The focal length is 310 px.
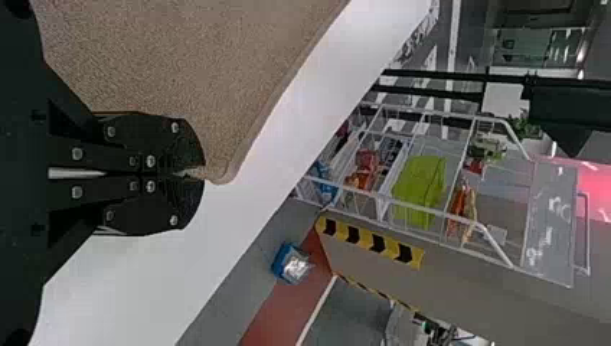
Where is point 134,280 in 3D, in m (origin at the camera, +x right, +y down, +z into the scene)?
(-0.166, 0.103, 0.294)

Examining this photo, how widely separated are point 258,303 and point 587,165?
251.1 centimetres

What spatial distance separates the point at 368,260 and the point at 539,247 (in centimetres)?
116.9

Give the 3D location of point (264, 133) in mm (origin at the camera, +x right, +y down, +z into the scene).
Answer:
(-59, -50, 405)

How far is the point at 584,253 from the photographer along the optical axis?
167.0 centimetres

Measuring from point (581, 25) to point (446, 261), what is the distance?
10.853 metres

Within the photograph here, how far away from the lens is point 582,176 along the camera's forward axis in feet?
7.224

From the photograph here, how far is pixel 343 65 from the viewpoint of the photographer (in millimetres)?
548

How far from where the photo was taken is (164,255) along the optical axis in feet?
1.041

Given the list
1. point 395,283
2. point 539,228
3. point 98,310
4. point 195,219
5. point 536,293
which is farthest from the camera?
point 395,283

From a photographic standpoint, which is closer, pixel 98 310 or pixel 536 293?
pixel 98 310

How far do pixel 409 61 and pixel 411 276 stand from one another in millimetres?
2491

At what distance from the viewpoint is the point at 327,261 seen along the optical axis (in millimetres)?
2817

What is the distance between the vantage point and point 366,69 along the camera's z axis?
63.0cm

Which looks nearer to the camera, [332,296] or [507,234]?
[507,234]

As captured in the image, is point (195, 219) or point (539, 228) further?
point (539, 228)

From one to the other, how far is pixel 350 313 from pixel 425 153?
8.080 ft

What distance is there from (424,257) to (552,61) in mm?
10575

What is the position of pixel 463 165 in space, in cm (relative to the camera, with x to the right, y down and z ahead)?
(85.6, -3.7, 174.4)

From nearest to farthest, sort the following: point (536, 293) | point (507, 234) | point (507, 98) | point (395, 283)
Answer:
point (536, 293) < point (507, 234) < point (395, 283) < point (507, 98)

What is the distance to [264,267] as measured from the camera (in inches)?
78.27

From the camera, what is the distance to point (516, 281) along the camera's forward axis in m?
1.770

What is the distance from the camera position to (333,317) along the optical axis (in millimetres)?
3250
